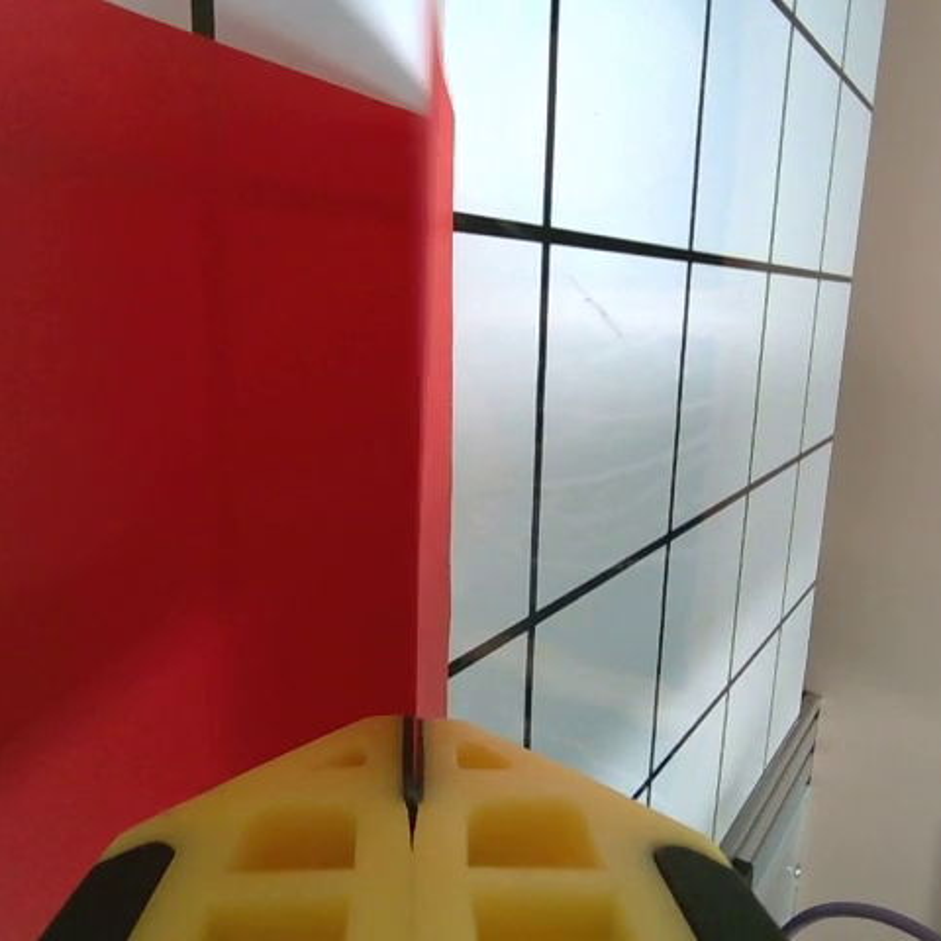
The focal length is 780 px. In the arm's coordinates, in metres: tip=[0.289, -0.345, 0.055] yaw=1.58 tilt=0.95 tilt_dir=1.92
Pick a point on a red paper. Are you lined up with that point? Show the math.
Red paper: at (171, 489)
Where the gripper would land, going straight down: (182, 661)
Error right in the picture: about -0.001 m
Error up in the picture: about 0.028 m
Picture right, in the arm's axes = (cos(yaw), sin(yaw)) = (cos(1.58), sin(1.58)) = (-0.009, 1.000)
Picture up, in the arm's axes = (-sin(yaw), cos(yaw)) = (-1.000, -0.009)
Move = error right * picture right + error up * picture up = -0.001 * (-0.009, 1.000) + 0.028 * (-1.000, -0.009) = (-0.028, -0.001) m
New position = tip + move = (0.289, -0.345) + (-0.028, -0.001) = (0.261, -0.346) m
Length of the move = sqrt((-0.028)^2 + (-0.001)^2) = 0.028 m
Lined up (within 0.02 m)? 0.028 >= 0.02, so no
